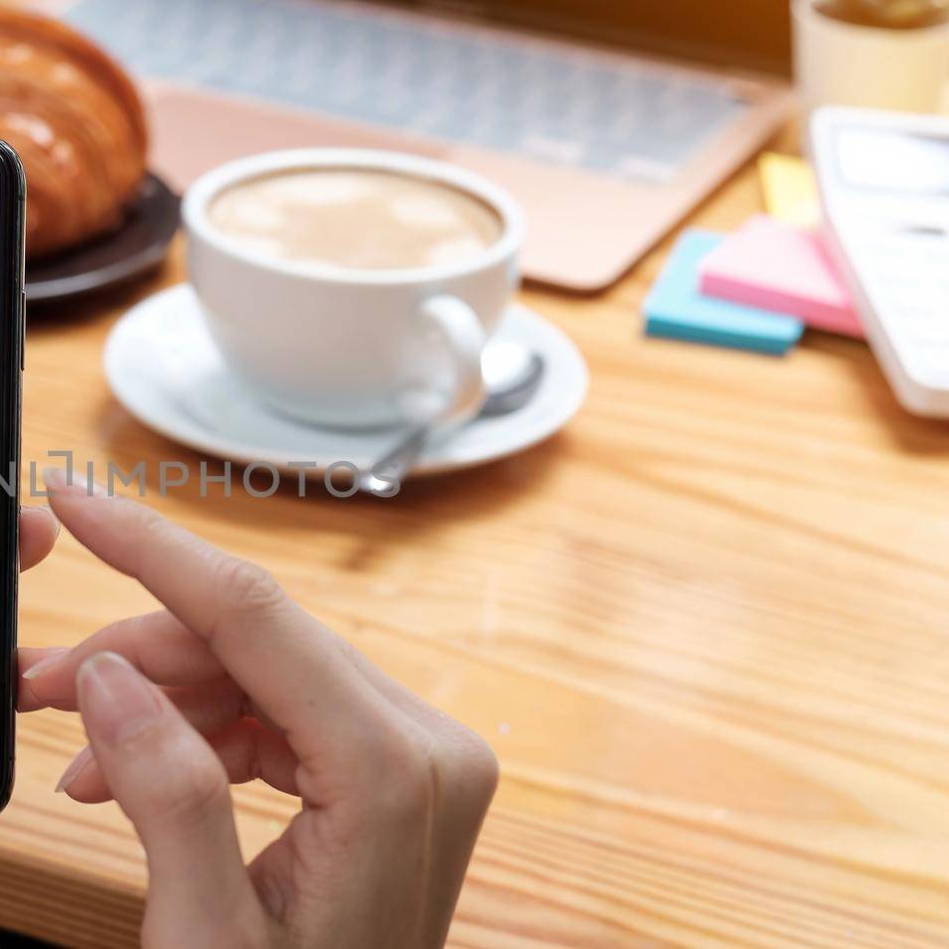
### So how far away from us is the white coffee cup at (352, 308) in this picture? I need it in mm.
Roughly 628mm from the viewpoint.

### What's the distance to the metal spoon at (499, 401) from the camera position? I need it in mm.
Approximately 665mm.

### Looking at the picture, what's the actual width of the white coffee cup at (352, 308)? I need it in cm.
8.7cm, roughly.

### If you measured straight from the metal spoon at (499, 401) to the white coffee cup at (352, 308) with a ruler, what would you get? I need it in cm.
roughly 6.5cm

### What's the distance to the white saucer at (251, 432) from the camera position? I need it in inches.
The camera is 26.0in from the white saucer at (251, 432).

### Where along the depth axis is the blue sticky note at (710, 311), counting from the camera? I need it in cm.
The depth is 72.7cm.

